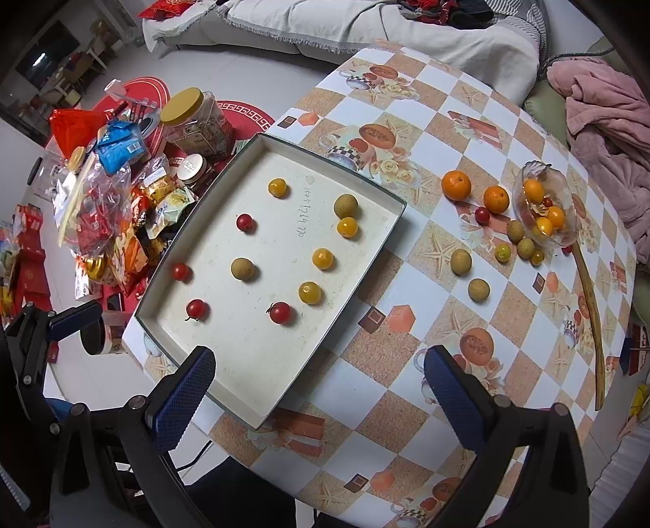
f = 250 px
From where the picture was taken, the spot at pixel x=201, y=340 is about 10.9 in away.
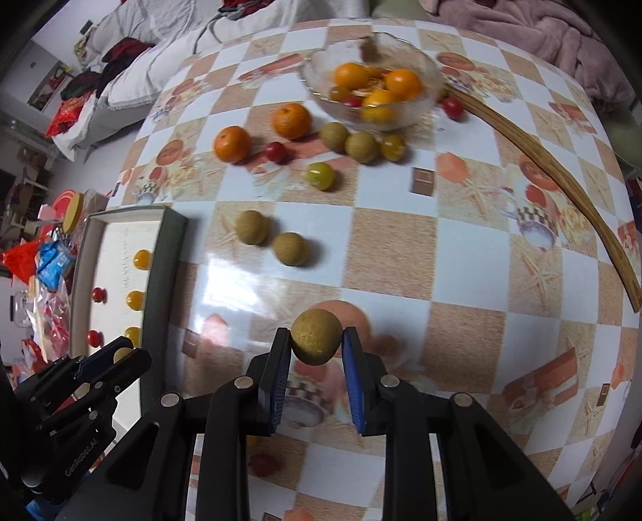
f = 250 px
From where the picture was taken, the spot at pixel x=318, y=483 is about 6.1 in away.
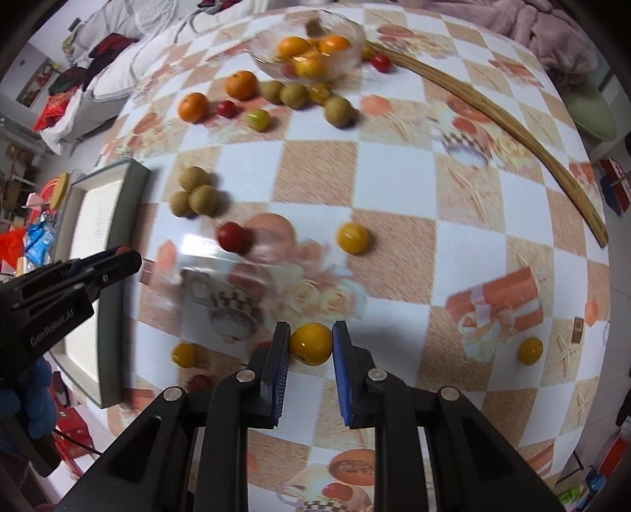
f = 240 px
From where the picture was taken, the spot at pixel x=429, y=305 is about 6.2 in away.
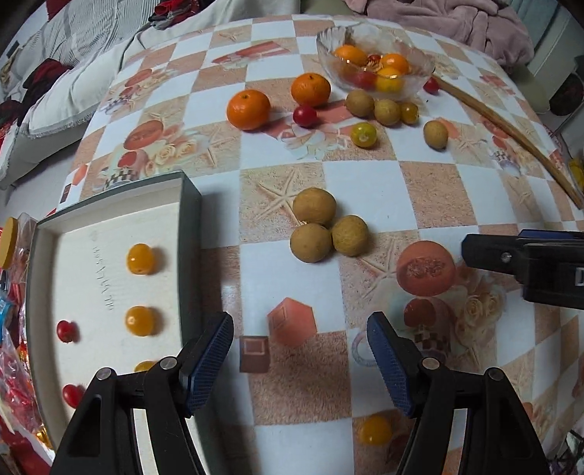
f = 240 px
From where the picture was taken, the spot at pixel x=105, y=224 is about 6.9 in away.
